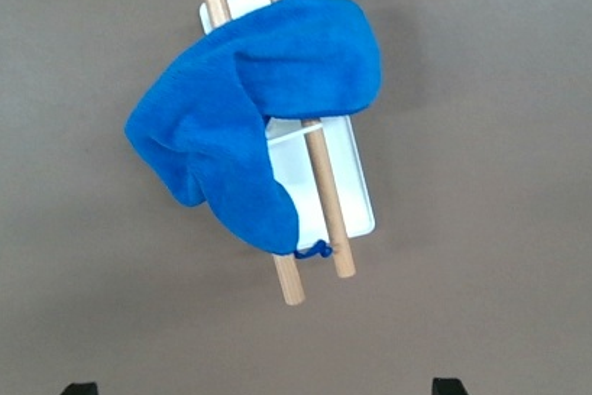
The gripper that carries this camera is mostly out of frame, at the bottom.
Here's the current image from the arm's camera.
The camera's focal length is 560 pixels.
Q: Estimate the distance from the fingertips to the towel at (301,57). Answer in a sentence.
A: Measured from the fingertips, the towel is 0.247 metres away.
